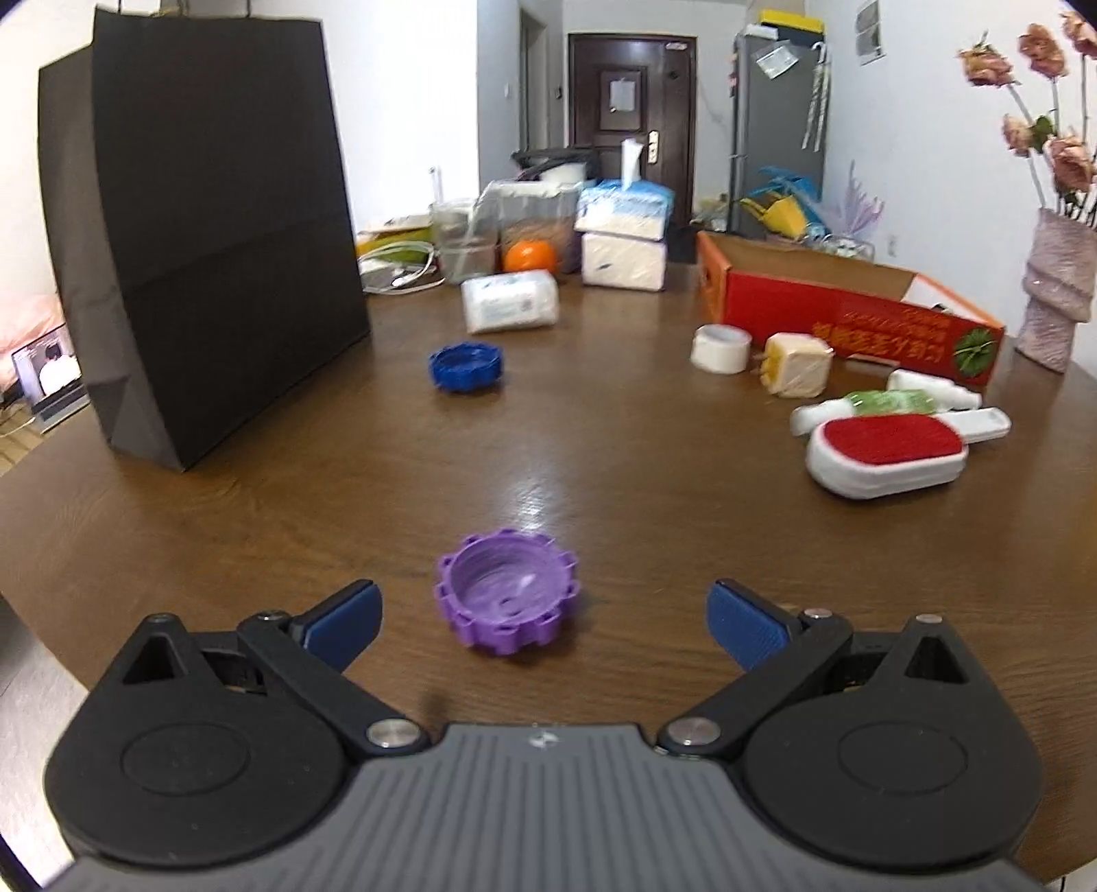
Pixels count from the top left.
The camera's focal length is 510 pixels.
Starting at the camera, which would the arm touch after the longer straight move, the purple cap at (x=508, y=589) or the white cap at (x=809, y=416)?
The white cap
Suppose the white cap at (x=809, y=416) gets towed away from the purple cap at (x=508, y=589). Which side of the white cap at (x=809, y=416) is at the front, right or left?
Right
Suppose the image is mirrored top-to-bottom; is the white cap at (x=809, y=416) then positioned lower in it than the purple cap at (x=508, y=589)?
Yes
